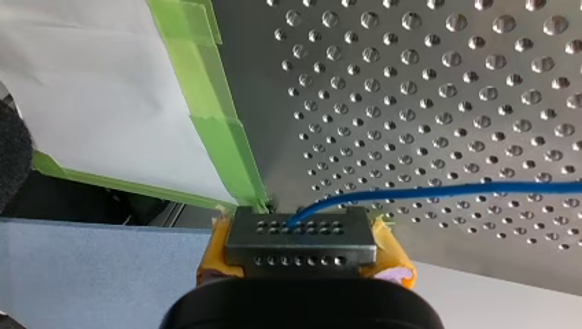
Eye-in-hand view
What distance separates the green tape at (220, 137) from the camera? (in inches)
12.9 in
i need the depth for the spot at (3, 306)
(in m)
0.641 m
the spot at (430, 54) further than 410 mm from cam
no
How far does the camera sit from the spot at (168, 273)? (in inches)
19.6 in
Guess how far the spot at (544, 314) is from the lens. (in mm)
397 mm
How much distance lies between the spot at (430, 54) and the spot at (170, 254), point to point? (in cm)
36.4 cm
